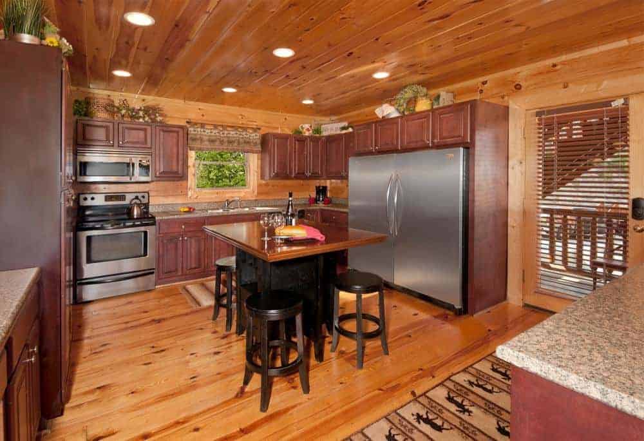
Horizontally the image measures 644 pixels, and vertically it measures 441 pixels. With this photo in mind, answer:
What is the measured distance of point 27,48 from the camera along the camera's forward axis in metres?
1.79

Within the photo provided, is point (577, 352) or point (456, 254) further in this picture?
point (456, 254)

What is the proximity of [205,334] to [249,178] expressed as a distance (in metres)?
3.00

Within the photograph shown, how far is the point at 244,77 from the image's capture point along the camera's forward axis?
391cm

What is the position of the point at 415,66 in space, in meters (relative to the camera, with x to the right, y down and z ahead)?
(0.90, -1.48, 3.58)

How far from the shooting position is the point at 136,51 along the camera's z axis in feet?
10.3

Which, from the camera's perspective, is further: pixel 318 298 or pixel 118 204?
pixel 118 204

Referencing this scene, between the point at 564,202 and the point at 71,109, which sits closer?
the point at 71,109

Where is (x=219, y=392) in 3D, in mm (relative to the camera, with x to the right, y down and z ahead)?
(-626, 1052, 2275)

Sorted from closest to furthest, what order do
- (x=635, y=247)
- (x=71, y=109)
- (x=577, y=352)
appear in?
(x=577, y=352)
(x=71, y=109)
(x=635, y=247)

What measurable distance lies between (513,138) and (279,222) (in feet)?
8.26

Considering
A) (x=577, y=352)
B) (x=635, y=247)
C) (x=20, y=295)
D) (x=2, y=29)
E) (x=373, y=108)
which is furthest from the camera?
(x=373, y=108)

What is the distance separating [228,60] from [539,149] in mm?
3006

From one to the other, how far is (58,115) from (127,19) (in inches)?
42.7

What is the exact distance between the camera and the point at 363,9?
241cm

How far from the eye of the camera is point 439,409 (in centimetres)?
209

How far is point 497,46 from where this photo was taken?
120 inches

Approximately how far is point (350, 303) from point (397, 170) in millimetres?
1502

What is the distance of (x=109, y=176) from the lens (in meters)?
4.22

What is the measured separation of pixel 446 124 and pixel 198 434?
321cm

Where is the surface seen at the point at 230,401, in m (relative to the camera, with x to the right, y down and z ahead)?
(-0.54, 1.06, 2.18)

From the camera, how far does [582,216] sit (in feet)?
10.5

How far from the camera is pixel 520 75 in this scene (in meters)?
3.59
